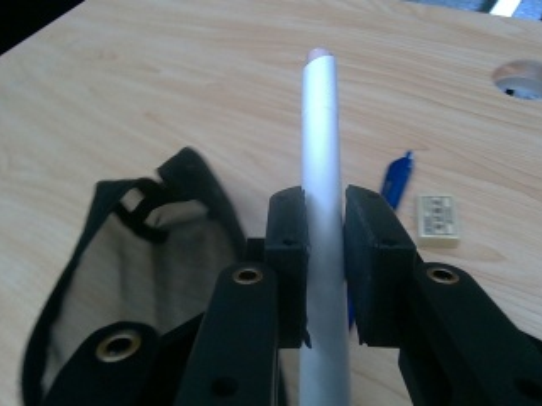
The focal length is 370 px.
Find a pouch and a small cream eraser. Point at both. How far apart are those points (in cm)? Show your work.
Pouch: at (139, 279), depth ≈ 23.8 cm
Small cream eraser: at (439, 222), depth ≈ 21.7 cm
Offset across the image ≈ 18.9 cm
Depth offset = 23.8 - 21.7 = 2.1 cm
Total distance = √(offset across the image² + depth offset²) = √(18.9² + 2.1²) = 19.0 cm
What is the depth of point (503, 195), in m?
0.23
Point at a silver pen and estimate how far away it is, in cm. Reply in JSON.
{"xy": [319, 153], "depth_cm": 11.1}
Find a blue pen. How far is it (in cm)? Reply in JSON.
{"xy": [398, 178], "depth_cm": 24.4}
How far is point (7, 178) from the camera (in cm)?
31.7
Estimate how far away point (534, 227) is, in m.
0.22
